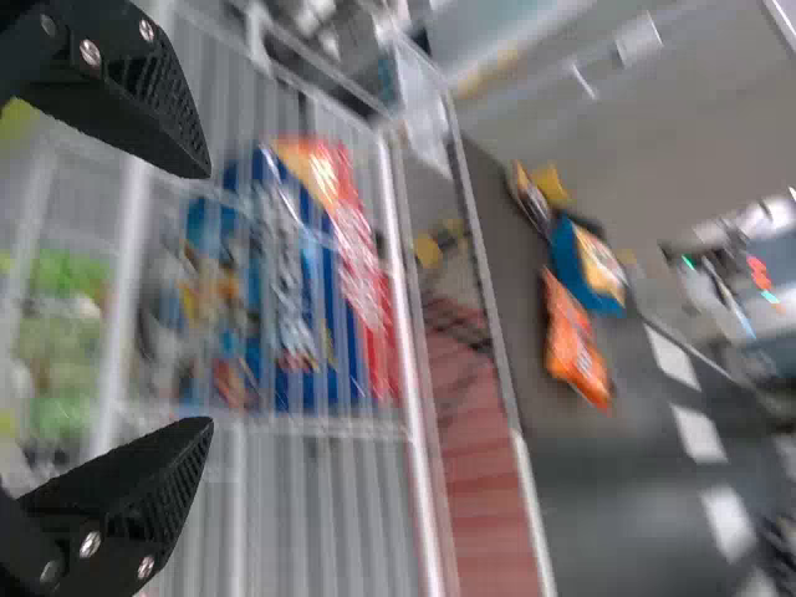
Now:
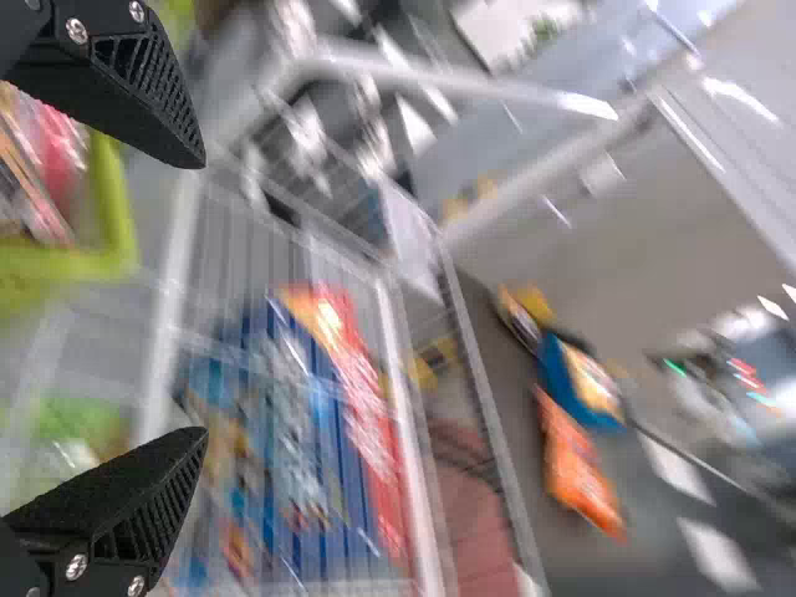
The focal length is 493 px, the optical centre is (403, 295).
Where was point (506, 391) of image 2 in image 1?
[511, 268]
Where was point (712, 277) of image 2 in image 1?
[741, 163]
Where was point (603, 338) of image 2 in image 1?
[617, 224]
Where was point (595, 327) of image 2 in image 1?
[609, 212]
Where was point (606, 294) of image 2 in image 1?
[625, 176]
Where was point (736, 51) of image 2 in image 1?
out of view
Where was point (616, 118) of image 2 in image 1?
out of view
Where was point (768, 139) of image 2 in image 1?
out of view
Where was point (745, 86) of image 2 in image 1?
out of view
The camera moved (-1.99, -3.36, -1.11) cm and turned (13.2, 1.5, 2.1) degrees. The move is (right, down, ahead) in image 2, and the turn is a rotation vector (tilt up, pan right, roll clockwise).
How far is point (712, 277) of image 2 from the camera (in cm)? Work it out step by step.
Same point in image 1: (741, 163)
Lens distortion: small
With the camera's turn undone = (741, 163) rotated by (-13.2, -1.5, -2.1) degrees = (708, 269)
Shift in y = 269 - 277 = -8 px, too small to triangulate
Depth: about 160.6 cm
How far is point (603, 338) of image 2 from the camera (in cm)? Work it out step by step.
Same point in image 1: (617, 224)
Lens distortion: small
With the camera's turn undone = (617, 224) rotated by (-13.2, -1.5, -2.1) degrees = (600, 331)
Shift in y = 331 - 338 = -7 px, too small to triangulate
Depth: about 183.0 cm
